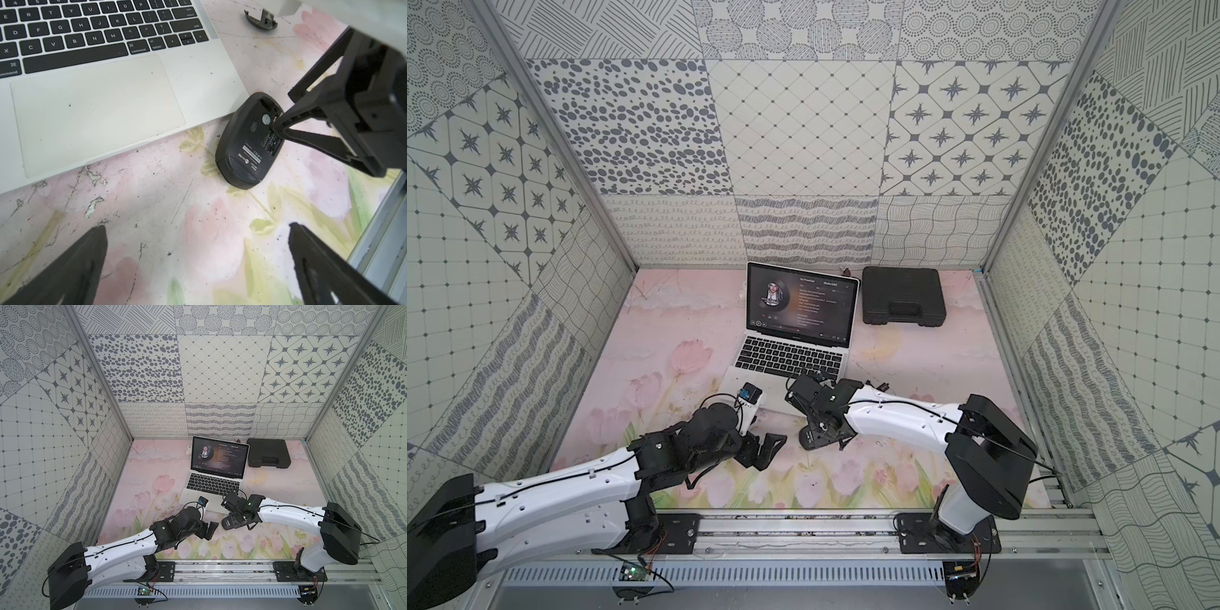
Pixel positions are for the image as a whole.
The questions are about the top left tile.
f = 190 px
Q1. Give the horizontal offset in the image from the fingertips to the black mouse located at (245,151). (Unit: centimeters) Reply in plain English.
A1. Seen from the wrist camera, the black mouse located at (245,151) is offset from the fingertips by 4.5 centimeters right.

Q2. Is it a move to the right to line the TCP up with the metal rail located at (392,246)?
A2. Yes

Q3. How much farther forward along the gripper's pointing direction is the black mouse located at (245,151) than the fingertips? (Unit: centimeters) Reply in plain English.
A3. Ignoring sideways offset, the black mouse located at (245,151) is ahead of the fingertips along the tool axis by 9.1 centimeters.

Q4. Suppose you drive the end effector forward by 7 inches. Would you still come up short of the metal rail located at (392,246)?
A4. No

